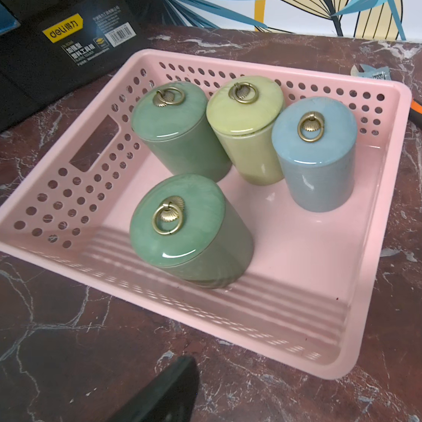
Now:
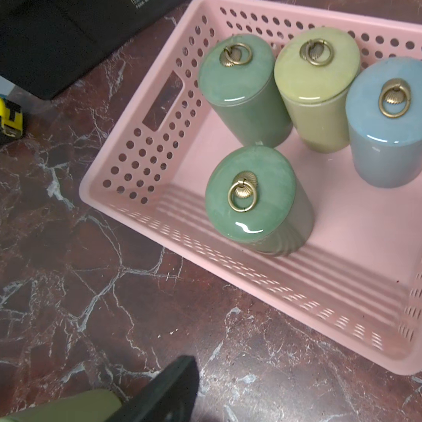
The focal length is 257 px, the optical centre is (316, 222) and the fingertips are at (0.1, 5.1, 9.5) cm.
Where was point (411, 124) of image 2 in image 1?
[329, 148]
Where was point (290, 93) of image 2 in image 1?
[222, 128]
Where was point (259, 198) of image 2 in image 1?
[186, 220]
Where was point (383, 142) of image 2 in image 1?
[306, 164]
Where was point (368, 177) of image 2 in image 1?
[303, 204]
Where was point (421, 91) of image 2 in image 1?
[335, 122]
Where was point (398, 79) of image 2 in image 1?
[314, 111]
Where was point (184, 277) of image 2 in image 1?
[109, 326]
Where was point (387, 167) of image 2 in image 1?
[316, 190]
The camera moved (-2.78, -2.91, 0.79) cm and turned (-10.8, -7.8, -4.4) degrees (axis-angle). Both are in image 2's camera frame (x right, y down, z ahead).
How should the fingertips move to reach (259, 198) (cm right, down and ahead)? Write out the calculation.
In image 1: (186, 220)
Lens distortion: small
Corrected for the turn = (186, 220) rotated by (10.8, 7.8, 4.4) degrees = (227, 164)
Disparity in y = 164 - 198 = -34 px
Pixels from centre = 164 - 222 = -58 px
Depth = (focal length × move down - pixels from centre × move ahead) / disparity = (257 × (-2.91) - (-58) × 0.79) / (-34) = (-747.87 - (-45.82)) / (-34) = -702.05 / (-34) = 20.6 cm
Right of the camera = (x - centre x) × depth / focal length = (259 - 316) × 20.6 / 257 = -4.6 cm
Down from the camera = (y - centre y) × depth / focal length = (198 - 222) × 20.6 / 257 = -1.9 cm
Offset = (right, down, depth) - fingertips = (-4.6, -1.9, 20.6) - (0.1, 5.1, 9.5) = (-4.7, -7.0, 11.1) cm
Between the fingers? no
